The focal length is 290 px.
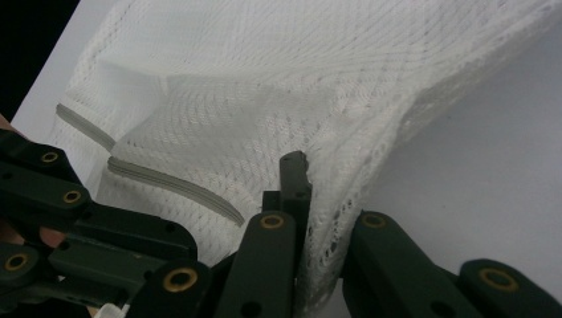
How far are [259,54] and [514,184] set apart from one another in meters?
0.150

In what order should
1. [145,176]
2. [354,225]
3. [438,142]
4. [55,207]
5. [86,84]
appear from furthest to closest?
[86,84]
[145,176]
[438,142]
[55,207]
[354,225]

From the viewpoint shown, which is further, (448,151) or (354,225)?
(448,151)

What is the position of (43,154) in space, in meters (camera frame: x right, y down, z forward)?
(-0.095, -0.002, 0.115)

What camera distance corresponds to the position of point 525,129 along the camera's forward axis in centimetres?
10.7

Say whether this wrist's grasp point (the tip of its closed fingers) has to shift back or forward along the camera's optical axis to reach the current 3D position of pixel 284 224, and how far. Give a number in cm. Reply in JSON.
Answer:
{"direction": "back", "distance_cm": 4.2}

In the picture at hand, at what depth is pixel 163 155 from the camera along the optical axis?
0.579ft

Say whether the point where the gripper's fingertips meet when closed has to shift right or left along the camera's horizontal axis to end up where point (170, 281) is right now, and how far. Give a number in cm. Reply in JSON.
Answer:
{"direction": "left", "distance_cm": 2.9}

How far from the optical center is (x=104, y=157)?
0.236m

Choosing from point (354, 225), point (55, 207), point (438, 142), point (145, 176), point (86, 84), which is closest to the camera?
point (354, 225)

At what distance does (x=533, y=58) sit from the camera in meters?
0.110

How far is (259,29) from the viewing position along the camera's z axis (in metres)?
0.197

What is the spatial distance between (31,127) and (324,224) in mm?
428

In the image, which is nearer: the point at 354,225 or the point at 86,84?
the point at 354,225

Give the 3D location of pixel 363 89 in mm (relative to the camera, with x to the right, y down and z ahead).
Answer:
(33, -28, 116)

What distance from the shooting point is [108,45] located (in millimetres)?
299

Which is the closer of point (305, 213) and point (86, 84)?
point (305, 213)

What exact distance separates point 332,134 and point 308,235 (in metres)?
0.042

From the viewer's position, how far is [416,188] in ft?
0.399

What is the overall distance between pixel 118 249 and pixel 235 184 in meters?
0.058

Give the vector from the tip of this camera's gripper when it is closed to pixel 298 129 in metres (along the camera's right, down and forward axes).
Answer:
(-0.001, -0.020, 0.015)

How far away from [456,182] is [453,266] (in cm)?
3.2

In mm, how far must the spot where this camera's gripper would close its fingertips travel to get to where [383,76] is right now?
52

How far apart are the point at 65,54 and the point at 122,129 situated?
0.717ft

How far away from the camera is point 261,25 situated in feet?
0.643

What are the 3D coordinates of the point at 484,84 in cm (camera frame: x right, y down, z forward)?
(7.9, -2.9, 11.0)

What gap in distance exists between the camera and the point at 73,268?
0.089 m
